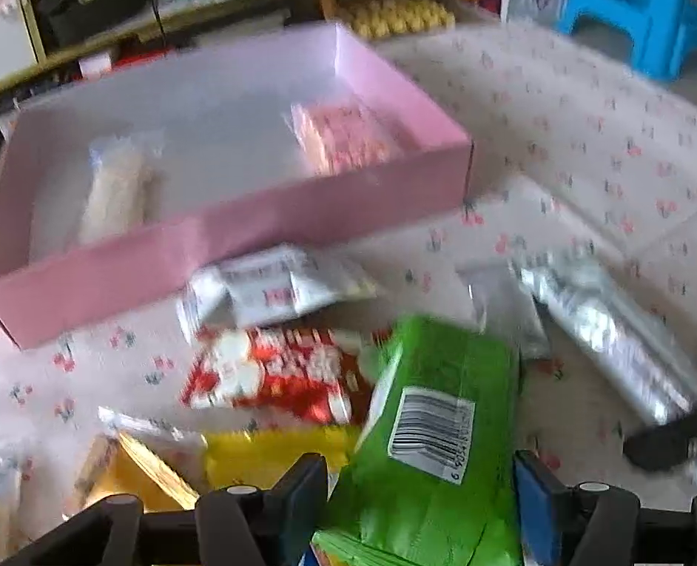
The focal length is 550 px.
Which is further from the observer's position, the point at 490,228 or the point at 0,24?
the point at 0,24

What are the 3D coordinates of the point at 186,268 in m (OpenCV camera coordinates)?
(-0.077, -0.008, 0.254)

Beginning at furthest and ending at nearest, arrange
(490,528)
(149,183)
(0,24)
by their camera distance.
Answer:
(0,24)
(149,183)
(490,528)

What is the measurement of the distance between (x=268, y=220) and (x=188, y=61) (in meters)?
0.198

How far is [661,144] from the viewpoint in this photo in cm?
35.1

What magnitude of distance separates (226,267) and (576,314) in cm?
15.7

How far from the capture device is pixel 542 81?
41.3 centimetres

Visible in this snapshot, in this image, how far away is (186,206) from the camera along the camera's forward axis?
0.314 m

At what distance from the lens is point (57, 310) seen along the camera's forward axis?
23.7cm

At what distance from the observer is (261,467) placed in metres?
0.176

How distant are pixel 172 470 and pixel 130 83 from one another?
310mm

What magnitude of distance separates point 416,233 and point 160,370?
5.78 inches

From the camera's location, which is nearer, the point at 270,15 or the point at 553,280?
the point at 553,280

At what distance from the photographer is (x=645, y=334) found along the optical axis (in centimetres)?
20.6

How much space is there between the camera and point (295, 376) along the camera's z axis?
20.4 cm

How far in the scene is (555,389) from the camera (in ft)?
0.718

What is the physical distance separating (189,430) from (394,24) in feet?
4.177

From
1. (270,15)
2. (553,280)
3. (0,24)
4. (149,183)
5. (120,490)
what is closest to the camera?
(120,490)

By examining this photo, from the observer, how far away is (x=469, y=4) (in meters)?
1.432

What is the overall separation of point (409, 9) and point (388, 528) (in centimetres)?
143.2

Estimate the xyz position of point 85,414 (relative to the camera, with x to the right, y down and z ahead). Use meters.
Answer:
(-0.117, 0.054, 0.217)

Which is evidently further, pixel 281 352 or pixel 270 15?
pixel 270 15

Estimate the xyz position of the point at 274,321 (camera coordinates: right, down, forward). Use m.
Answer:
(-0.030, 0.015, 0.218)
